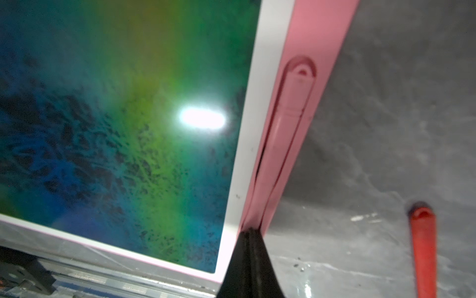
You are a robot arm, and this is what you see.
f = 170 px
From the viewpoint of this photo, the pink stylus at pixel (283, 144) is 65 mm away.
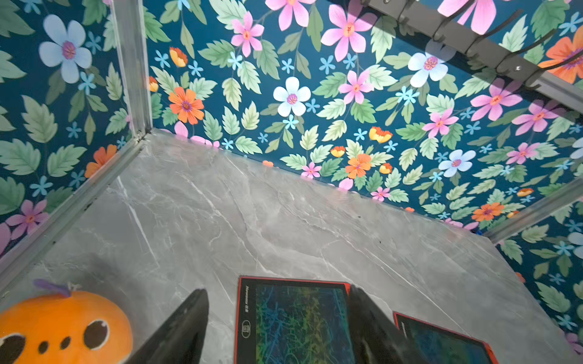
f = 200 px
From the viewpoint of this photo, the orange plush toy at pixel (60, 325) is 177 mm away.
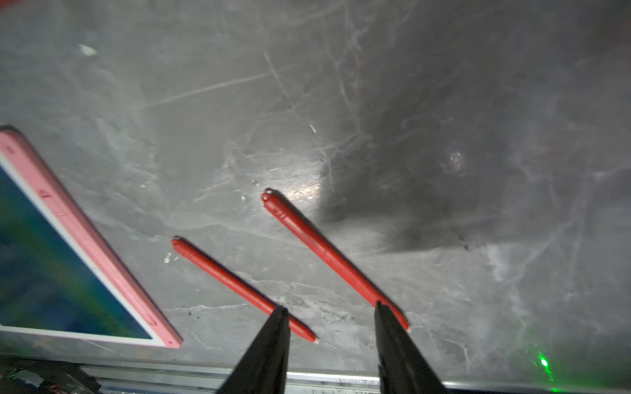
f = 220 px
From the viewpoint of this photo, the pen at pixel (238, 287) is 145 mm away.
